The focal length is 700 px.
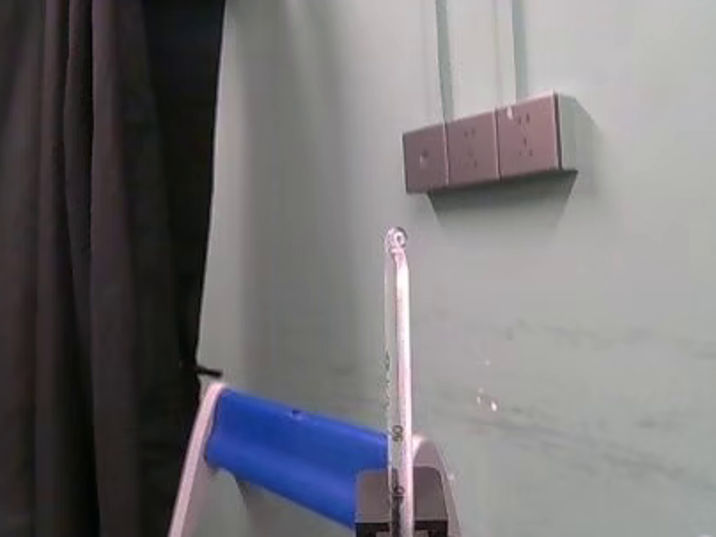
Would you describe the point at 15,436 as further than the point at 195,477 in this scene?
Yes

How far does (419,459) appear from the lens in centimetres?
46.5

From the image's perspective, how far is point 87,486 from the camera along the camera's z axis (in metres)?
1.070

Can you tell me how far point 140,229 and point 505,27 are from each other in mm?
593

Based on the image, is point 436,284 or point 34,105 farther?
point 34,105

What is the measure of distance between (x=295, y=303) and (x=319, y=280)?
0.308 ft

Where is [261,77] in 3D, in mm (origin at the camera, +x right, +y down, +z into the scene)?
(-191, -379, 1365)

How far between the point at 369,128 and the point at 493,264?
0.332 meters

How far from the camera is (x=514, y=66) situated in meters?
0.867

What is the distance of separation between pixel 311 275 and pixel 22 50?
654mm

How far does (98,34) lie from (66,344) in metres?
0.478

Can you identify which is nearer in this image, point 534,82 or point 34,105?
point 534,82

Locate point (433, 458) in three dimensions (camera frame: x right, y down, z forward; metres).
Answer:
(0.051, 0.128, 0.480)

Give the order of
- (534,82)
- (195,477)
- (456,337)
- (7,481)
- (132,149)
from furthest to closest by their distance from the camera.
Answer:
(7,481) > (132,149) > (456,337) > (534,82) > (195,477)

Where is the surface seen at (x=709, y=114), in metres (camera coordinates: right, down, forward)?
(0.348, -0.153, 0.681)

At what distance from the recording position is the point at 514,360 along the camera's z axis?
0.887 meters

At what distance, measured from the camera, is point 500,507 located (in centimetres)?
91.1

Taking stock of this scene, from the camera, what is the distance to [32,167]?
1192 mm

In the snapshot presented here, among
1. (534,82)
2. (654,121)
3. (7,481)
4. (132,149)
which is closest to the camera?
(654,121)

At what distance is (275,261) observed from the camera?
1.342 meters

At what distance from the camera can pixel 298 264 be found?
1.277 m

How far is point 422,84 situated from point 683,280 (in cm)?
46.9

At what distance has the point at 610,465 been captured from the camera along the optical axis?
78.4 centimetres
